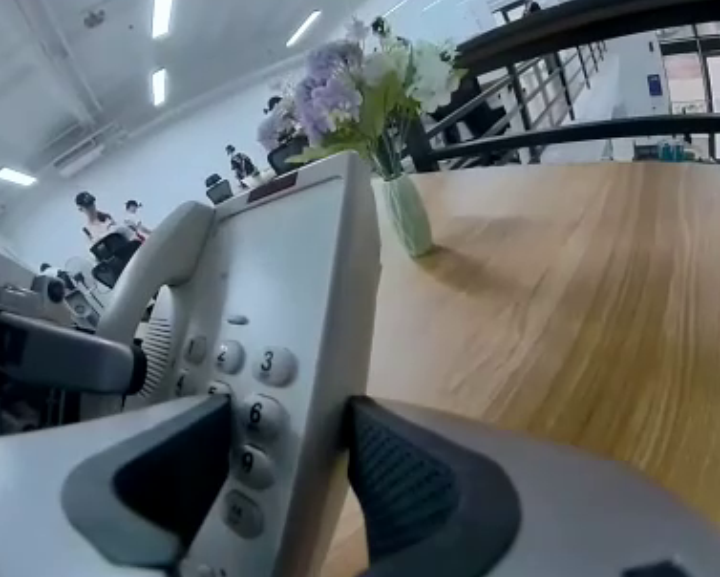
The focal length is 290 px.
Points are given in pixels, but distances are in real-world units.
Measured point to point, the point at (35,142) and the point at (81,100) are 1.1m apart.
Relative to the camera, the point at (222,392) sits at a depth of 0.1m.
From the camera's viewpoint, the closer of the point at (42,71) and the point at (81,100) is the point at (42,71).
